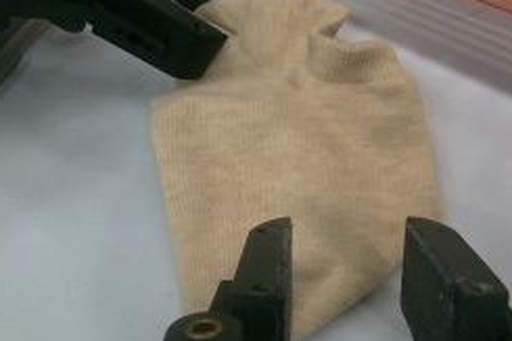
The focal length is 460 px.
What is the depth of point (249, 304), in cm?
7.1
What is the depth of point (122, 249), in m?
0.160
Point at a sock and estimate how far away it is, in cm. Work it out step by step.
Position in the image: (297, 139)
Edge pixels: (160, 186), (428, 139)
Apparent size = √((428 − 160)² + (186 − 139)²) = 272 px
Real size ≈ 8.2 cm
Distance = focal length × real size ÷ apparent size = 460 × 8.2 ÷ 272 = 13.9 cm
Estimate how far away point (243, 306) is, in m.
0.071
